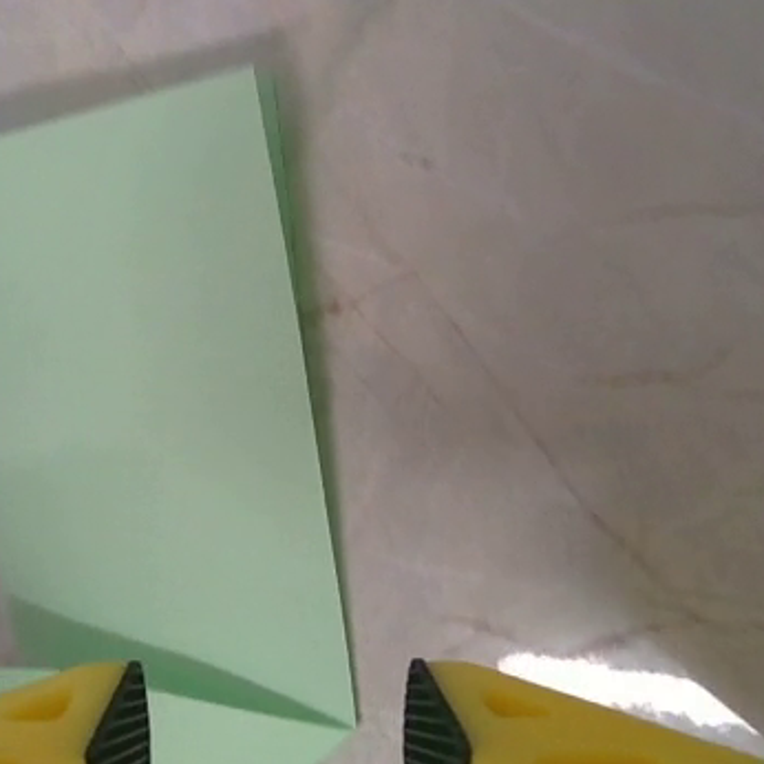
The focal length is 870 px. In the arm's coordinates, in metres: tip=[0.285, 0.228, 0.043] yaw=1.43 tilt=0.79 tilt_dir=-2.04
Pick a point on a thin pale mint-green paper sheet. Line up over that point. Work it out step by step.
Thin pale mint-green paper sheet: at (102, 248)
Spot straight below the gripper: (446, 598)
Error right in the picture ~ -0.071 m
Error up in the picture ~ 0.043 m
Picture right, in the arm's axes = (cos(yaw), sin(yaw)) = (cos(1.43), sin(1.43)) = (0.140, 0.990)
Picture up, in the arm's axes = (-sin(yaw), cos(yaw)) = (-0.990, 0.140)
Move = error right * picture right + error up * picture up = -0.071 * (0.140, 0.990) + 0.043 * (-0.990, 0.140) = (-0.053, -0.064) m
Target = tip + move = (0.285, 0.228) + (-0.053, -0.064) = (0.232, 0.164) m
Length of the move = sqrt((-0.053)**2 + (-0.064)**2) = 0.083 m
Lined up already (within 0.02 m)? 0.083 >= 0.02, so no
